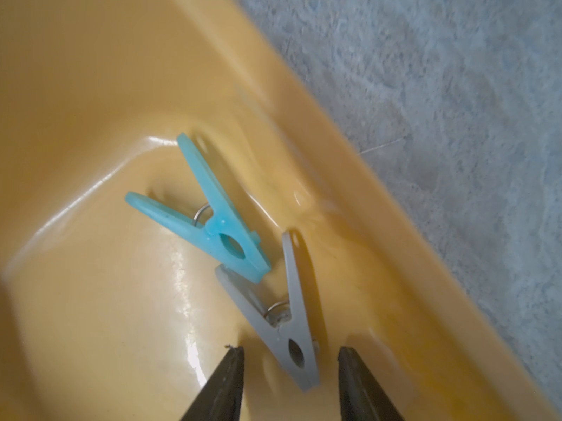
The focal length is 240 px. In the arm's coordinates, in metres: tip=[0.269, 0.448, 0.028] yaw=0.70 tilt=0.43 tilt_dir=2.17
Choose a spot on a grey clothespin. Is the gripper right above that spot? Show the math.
Grey clothespin: at (293, 328)
Where the gripper would land: (292, 356)
Error right in the image ~ 0.000 m
Error up in the image ~ 0.013 m
Image right, in the arm's axes = (cos(yaw), sin(yaw)) = (cos(0.70), sin(0.70)) = (0.765, 0.644)
Image up, in the arm's axes = (-sin(yaw), cos(yaw)) = (-0.644, 0.765)
Move = error right * image right + error up * image up = 0.000 * (0.765, 0.644) + 0.013 * (-0.644, 0.765) = (-0.008, 0.010) m
New position = tip + move = (0.269, 0.448) + (-0.008, 0.010) = (0.261, 0.458) m
Length of the move = sqrt((-0.008)**2 + 0.010**2) = 0.013 m
Lined up (within 0.02 m)? 0.013 < 0.02, so yes
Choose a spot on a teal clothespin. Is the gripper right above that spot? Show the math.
Teal clothespin: at (219, 225)
Where the gripper would land: (292, 356)
Error right in the image ~ -0.027 m
Error up in the image ~ 0.049 m
Image right, in the arm's axes = (cos(yaw), sin(yaw)) = (cos(0.70), sin(0.70)) = (0.765, 0.644)
Image up, in the arm's axes = (-sin(yaw), cos(yaw)) = (-0.644, 0.765)
Move = error right * image right + error up * image up = -0.027 * (0.765, 0.644) + 0.049 * (-0.644, 0.765) = (-0.052, 0.020) m
New position = tip + move = (0.269, 0.448) + (-0.052, 0.020) = (0.217, 0.468) m
Length of the move = sqrt((-0.052)**2 + 0.020**2) = 0.056 m
Lined up (within 0.02 m)? 0.056 >= 0.02, so no
